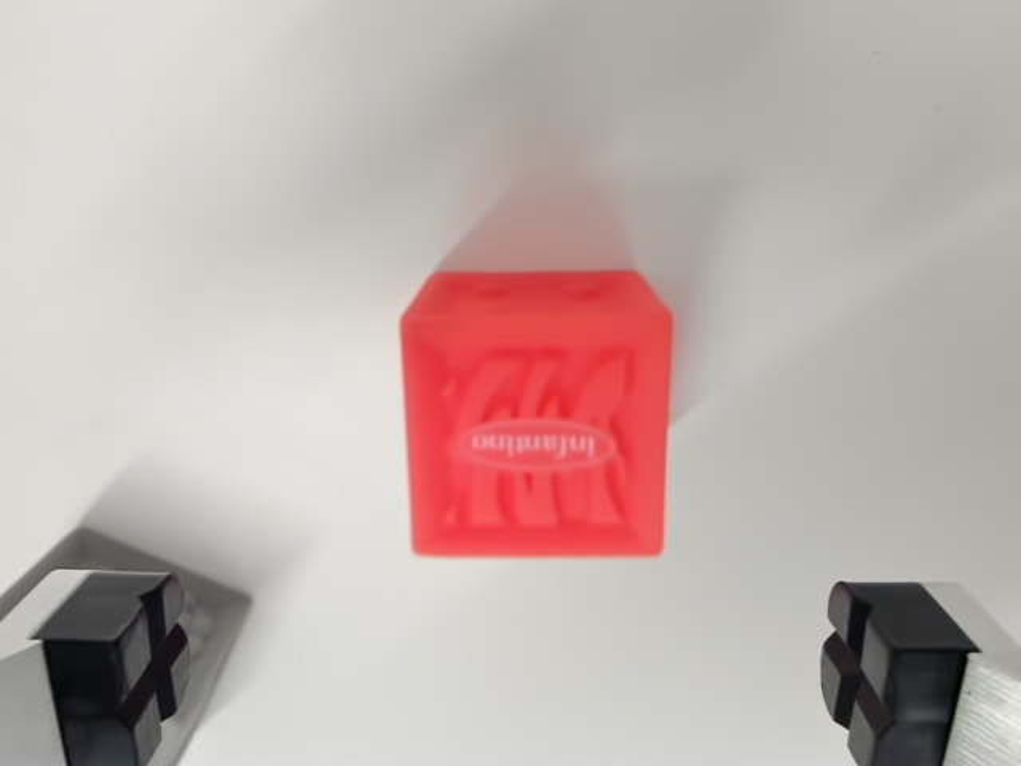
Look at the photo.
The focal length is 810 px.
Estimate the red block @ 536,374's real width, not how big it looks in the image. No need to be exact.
0.05 m
